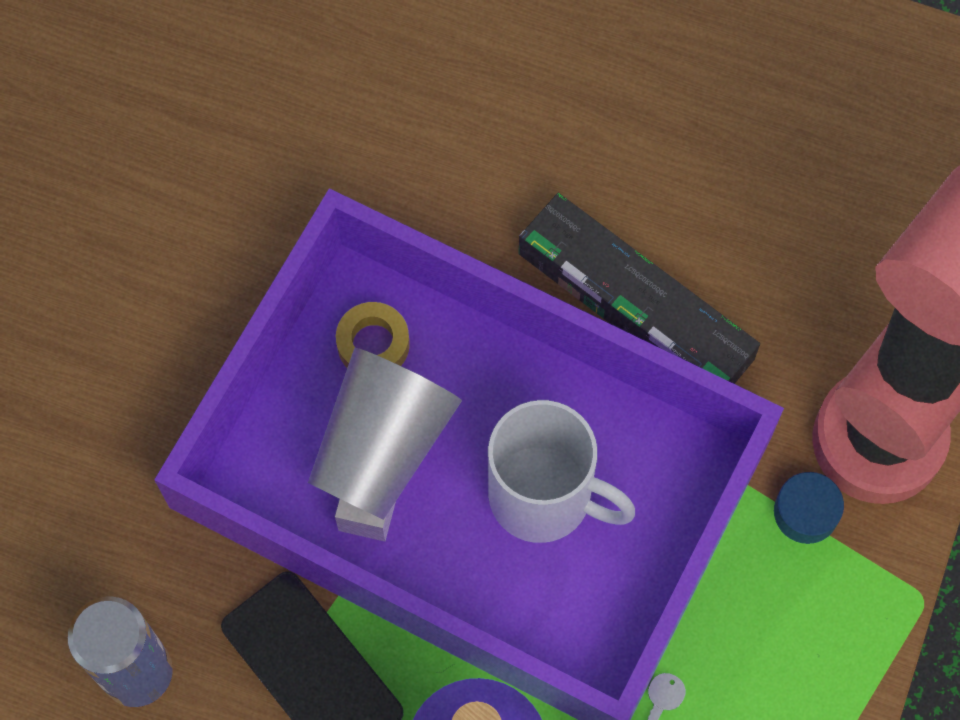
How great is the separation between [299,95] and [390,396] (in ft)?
1.114

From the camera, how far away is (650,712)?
1.511 m

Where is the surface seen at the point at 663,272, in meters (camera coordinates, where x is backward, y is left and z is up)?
(-1.590, -0.141, 0.067)

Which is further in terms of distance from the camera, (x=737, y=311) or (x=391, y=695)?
(x=737, y=311)

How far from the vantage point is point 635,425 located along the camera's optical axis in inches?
62.42

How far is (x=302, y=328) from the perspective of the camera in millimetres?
1613

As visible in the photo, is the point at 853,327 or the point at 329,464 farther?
the point at 853,327

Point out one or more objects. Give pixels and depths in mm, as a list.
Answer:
- can (120,651): 1396 mm
- cup (379,432): 1462 mm

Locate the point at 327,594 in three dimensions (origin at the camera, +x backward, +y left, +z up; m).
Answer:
(-1.546, 0.114, -0.175)

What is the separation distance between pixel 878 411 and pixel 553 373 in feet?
0.925

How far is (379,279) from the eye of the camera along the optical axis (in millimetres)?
1627

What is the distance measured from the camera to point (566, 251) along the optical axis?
1.596 metres

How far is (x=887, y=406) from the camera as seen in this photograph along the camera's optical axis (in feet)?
4.605

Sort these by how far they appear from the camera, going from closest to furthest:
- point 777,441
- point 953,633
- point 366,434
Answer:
1. point 366,434
2. point 777,441
3. point 953,633

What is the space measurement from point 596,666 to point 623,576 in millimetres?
71

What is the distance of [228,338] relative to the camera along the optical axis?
5.297ft

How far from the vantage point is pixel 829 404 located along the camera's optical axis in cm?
155.8

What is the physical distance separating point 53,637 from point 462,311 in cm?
39.7
